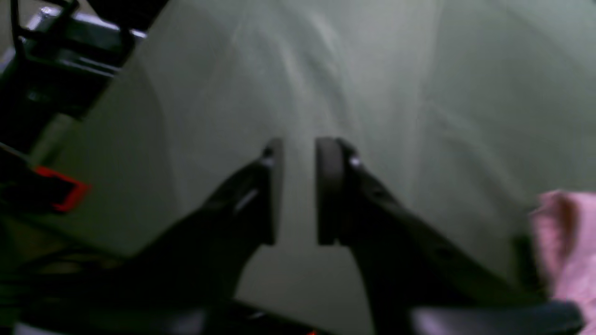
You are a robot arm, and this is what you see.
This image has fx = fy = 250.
1. What is the Euclidean distance between the point at (249, 194) and the point at (214, 28)?
(A) 8 cm
(B) 20 cm
(C) 31 cm
(D) 13 cm
(C) 31 cm
2. Given 71 cm, is the point at (308, 37) nearer the camera than that?
(A) Yes
(B) No
(A) Yes
3. The point at (308, 37) from the point at (164, 218), distance?
(A) 26 cm
(B) 18 cm
(C) 39 cm
(D) 12 cm
(A) 26 cm
4. If I'm looking through this camera, how far away is the point at (309, 57)?
(A) 30 cm
(B) 51 cm
(A) 30 cm
5. For this image, is the camera closer to the point at (457, 127) or not, when compared with the point at (249, 194)?
(A) No
(B) Yes
(A) No
6. depth of the point at (416, 114)
(A) 63 cm
(B) 28 cm
(C) 42 cm
(D) 95 cm
(B) 28 cm
7. The point at (164, 218) and the point at (214, 28): which is further from the camera?
(A) the point at (164, 218)
(B) the point at (214, 28)
(B) the point at (214, 28)
8. Can you measure the point at (309, 57) to the point at (416, 114)?
(A) 29 cm
(B) 14 cm
(C) 20 cm
(B) 14 cm
